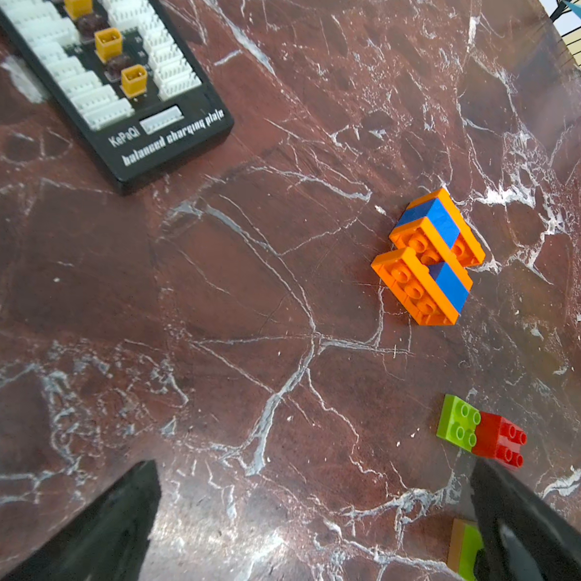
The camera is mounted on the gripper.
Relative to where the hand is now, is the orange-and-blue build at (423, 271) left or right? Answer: Should be right.
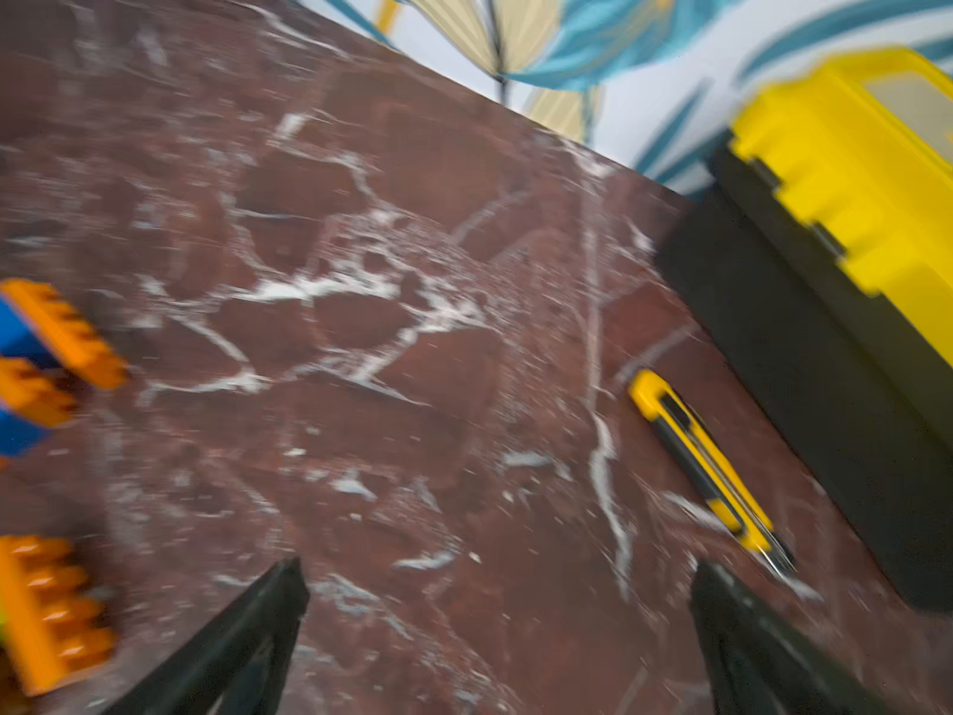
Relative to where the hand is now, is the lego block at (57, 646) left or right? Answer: Should be left.
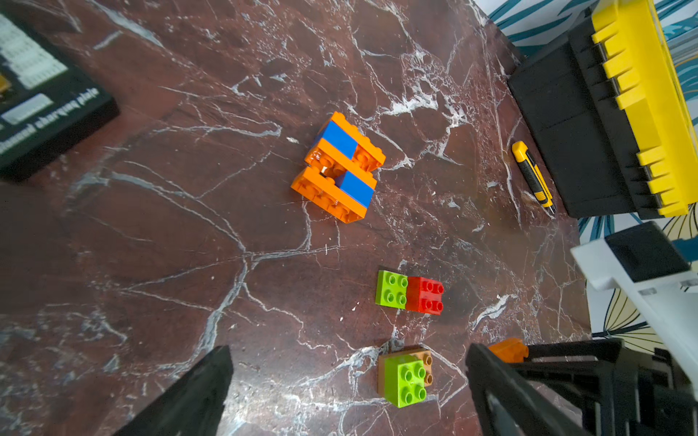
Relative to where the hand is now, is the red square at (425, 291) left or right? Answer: Should be right.
